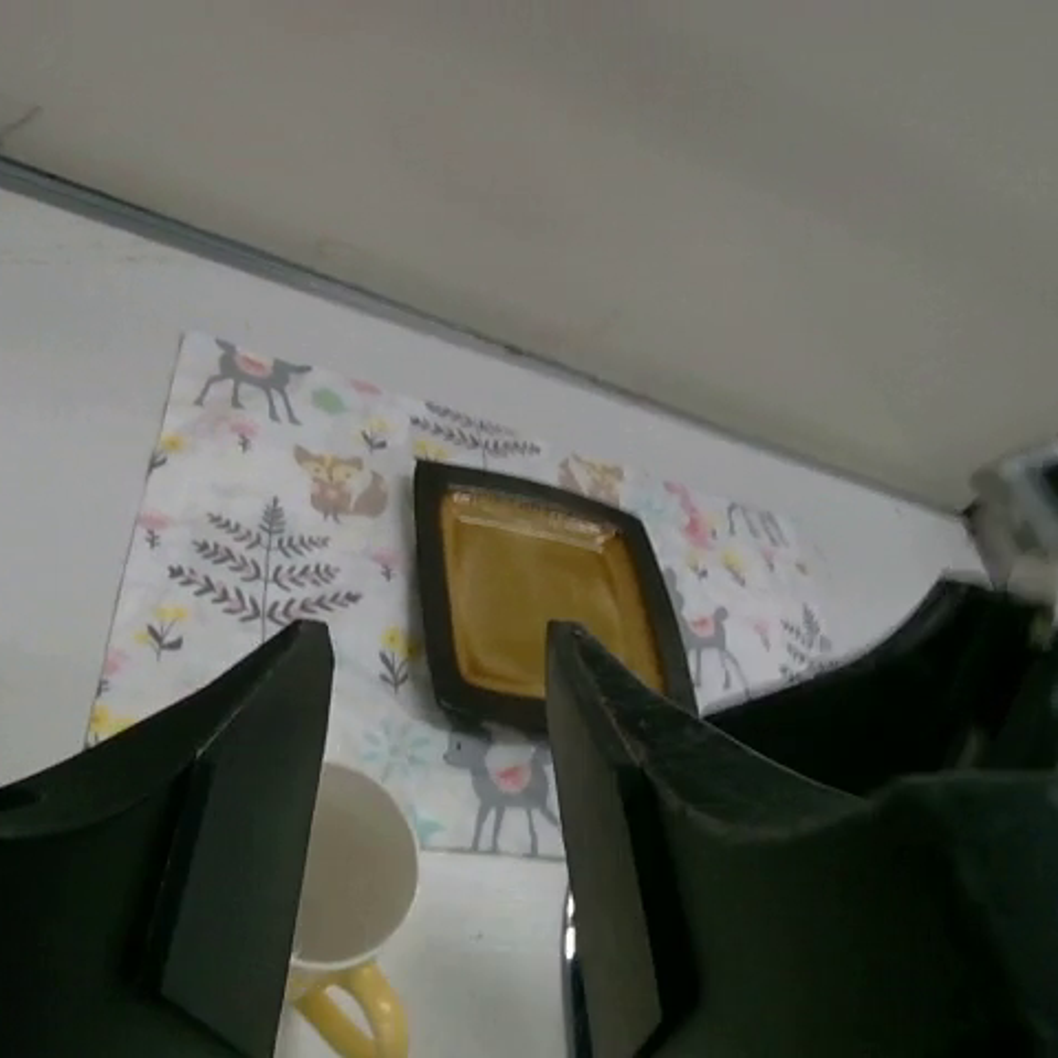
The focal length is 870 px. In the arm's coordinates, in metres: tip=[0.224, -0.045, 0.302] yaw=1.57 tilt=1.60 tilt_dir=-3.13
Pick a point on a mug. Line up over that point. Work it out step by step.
Mug: at (360, 869)
Going straight down, the gripper lands at: (161, 1008)
Offset right in the image: about 0.064 m
Offset up in the image: about 0.048 m
Image right, in the arm's axes = (cos(yaw), sin(yaw)) = (cos(1.57), sin(1.57)) = (0.001, 1.000)
Image up, in the arm's axes = (-sin(yaw), cos(yaw)) = (-1.000, 0.001)
Move = offset right * image right + offset up * image up = 0.064 * (0.001, 1.000) + 0.048 * (-1.000, 0.001) = (-0.048, 0.064) m
Target = tip + move = (0.224, -0.045) + (-0.048, 0.064) = (0.176, 0.019) m
Distance to move = sqrt((-0.048)^2 + 0.064^2) = 0.080 m
Lined up already (within 0.02 m)? 0.080 >= 0.02, so no
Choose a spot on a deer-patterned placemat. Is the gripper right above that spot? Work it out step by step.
Deer-patterned placemat: at (276, 501)
Going straight down, the gripper lands at: (161, 1008)
Offset right in the image: about 0.008 m
Offset up in the image: about 0.293 m
Image right, in the arm's axes = (cos(yaw), sin(yaw)) = (cos(1.57), sin(1.57)) = (0.001, 1.000)
Image up, in the arm's axes = (-sin(yaw), cos(yaw)) = (-1.000, 0.001)
Move = offset right * image right + offset up * image up = 0.008 * (0.001, 1.000) + 0.293 * (-1.000, 0.001) = (-0.293, 0.008) m
Target = tip + move = (0.224, -0.045) + (-0.293, 0.008) = (-0.069, -0.037) m
Distance to move = sqrt((-0.293)^2 + 0.008^2) = 0.293 m
Lined up (within 0.02 m)? 0.293 >= 0.02, so no
